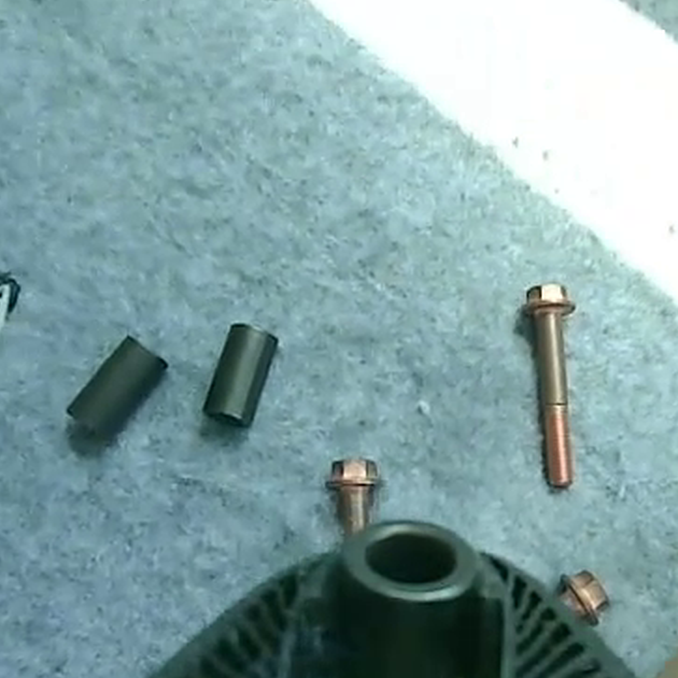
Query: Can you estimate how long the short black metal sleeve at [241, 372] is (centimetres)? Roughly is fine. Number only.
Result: 3
